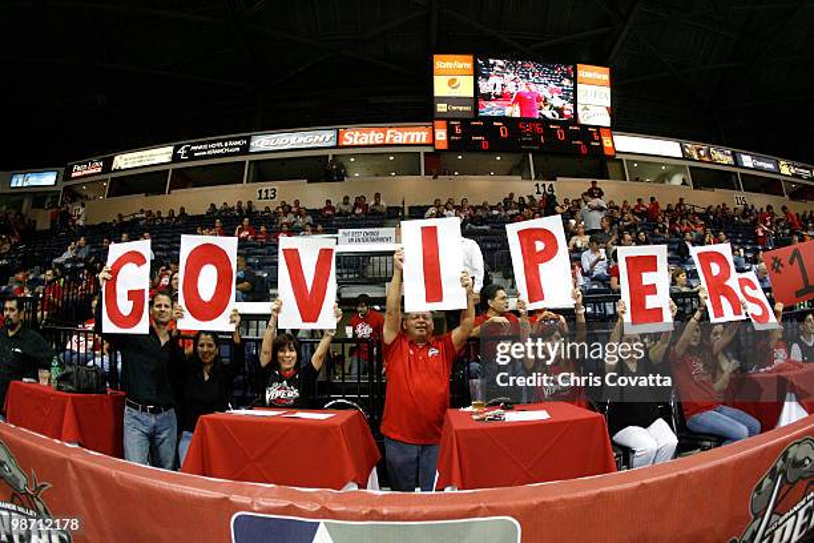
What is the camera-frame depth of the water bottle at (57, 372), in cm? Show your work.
Edges: (58, 357), (54, 388)
True size across the view ~ 27.6 cm
Size in pixels = sqrt((58 - 54)**2 + (388 - 357)**2) = 31 px
Focal length ~ 490 px
Distance from the camera = focal length * true size / size in pixels = 490 * 27.6 / 31 = 436.3 cm
